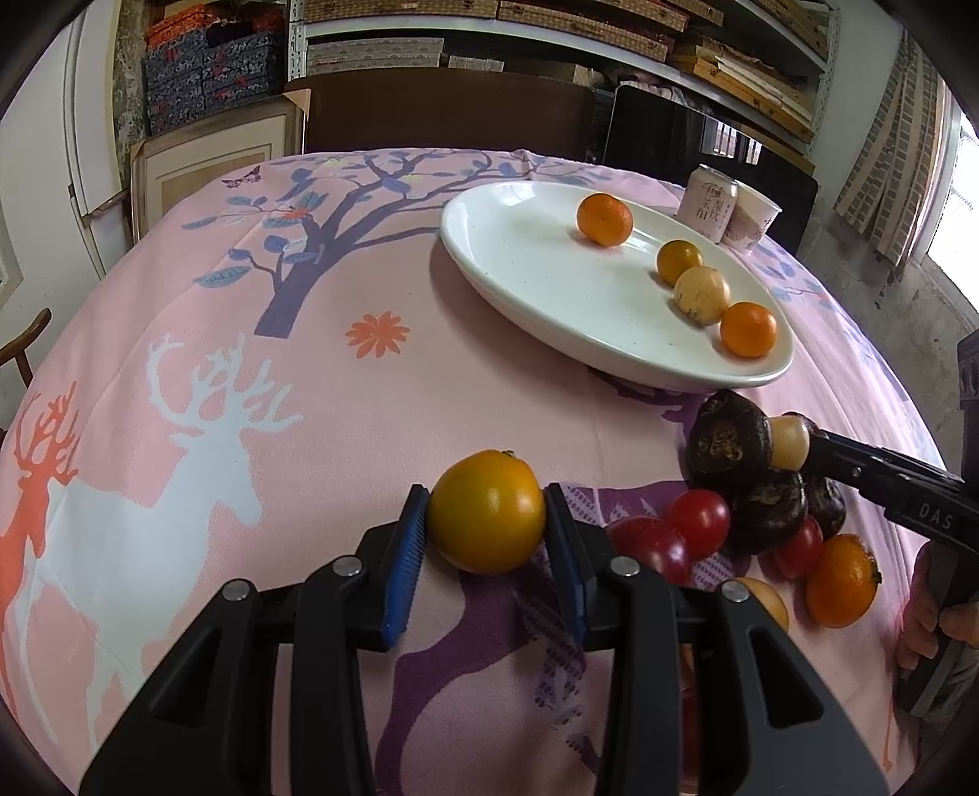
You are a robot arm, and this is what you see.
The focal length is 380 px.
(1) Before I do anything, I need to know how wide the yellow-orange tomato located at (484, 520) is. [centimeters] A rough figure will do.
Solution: approx. 3 centimeters
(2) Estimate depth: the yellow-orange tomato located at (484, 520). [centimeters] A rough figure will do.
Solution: approx. 10 centimeters
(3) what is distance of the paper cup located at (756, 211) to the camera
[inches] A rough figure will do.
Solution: approx. 13 inches
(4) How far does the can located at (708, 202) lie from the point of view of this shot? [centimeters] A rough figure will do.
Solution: approx. 33 centimeters
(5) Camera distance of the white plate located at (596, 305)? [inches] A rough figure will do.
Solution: approx. 9 inches
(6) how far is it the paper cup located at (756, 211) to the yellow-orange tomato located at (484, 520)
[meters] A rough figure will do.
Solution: approx. 0.48 meters
